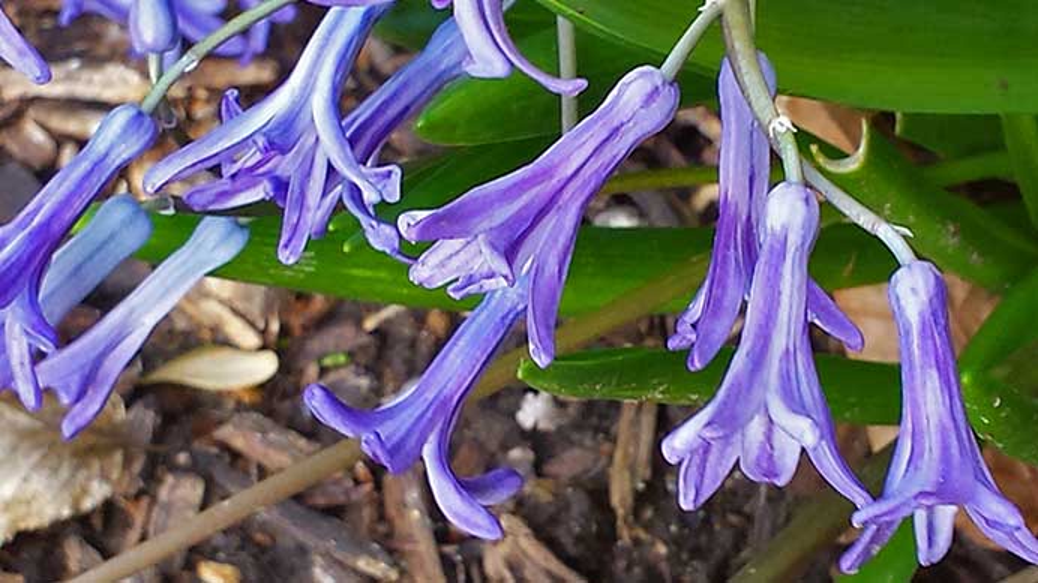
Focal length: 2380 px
Q: Does the long green leaf located at <446, 183> stretch wider than 1.5 inches? Return a boolean.
A: False
Q: Would you say the purple hyacinth flower located at <767, 378> or the long green leaf located at <446, 183> is farther from the camera?
A: The long green leaf
Q: From the camera's point of view, which is nearer: the wood chip located at <630, 460> or the curved green leaf located at <933, 215>?
A: The curved green leaf
